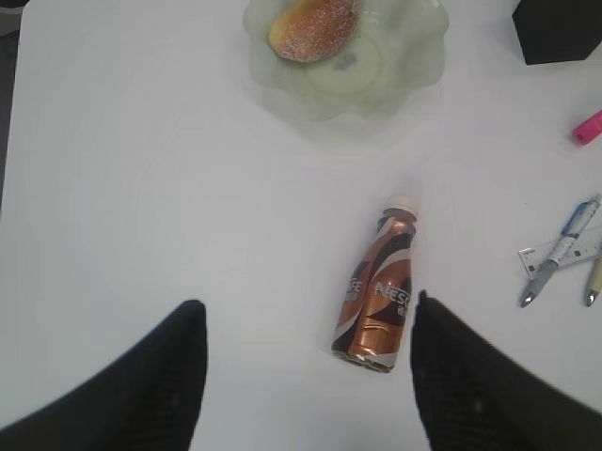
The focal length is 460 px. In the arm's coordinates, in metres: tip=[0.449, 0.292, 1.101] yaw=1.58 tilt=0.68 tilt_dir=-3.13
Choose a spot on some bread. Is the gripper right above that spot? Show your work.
Bread: pixel (312, 30)
Going straight down, the gripper lands at: (302, 353)
Gap right in the picture ≈ 0.006 m
Gap up in the picture ≈ 0.325 m
Picture right, in the arm's axes = (cos(yaw), sin(yaw)) = (cos(1.58), sin(1.58)) = (-0.009, 1.000)
Picture up, in the arm's axes = (-sin(yaw), cos(yaw)) = (-1.000, -0.009)
Move = gap right × picture right + gap up × picture up = 0.006 × (-0.009, 1.000) + 0.325 × (-1.000, -0.009) = (-0.325, 0.003) m
Goal = tip + move = (0.449, 0.292) + (-0.325, 0.003) = (0.124, 0.295) m
Distance to move = √((-0.325)² + 0.003²) = 0.325 m
Lined up (within 0.02 m)? 0.325 ≥ 0.02, so no
